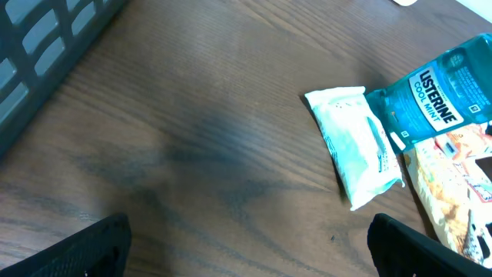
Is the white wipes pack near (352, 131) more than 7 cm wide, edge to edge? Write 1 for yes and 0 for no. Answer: 0
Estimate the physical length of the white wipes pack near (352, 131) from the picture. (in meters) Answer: 0.115 m
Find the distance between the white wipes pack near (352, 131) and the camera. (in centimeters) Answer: 24.0 cm
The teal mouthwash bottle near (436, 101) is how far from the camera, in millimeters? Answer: 224 mm
